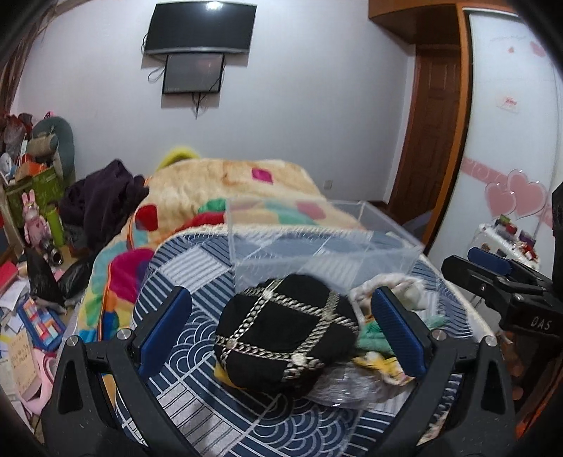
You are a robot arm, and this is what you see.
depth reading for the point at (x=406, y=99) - 174.9 cm.
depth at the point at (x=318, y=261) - 21.1 cm.
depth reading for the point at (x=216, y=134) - 138.7 cm.
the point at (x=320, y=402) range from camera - 12.5 cm.
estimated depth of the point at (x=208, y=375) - 15.1 cm.
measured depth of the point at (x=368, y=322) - 17.6 cm.
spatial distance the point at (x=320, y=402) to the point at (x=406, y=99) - 258.2 cm.
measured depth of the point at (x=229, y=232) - 23.0 cm.
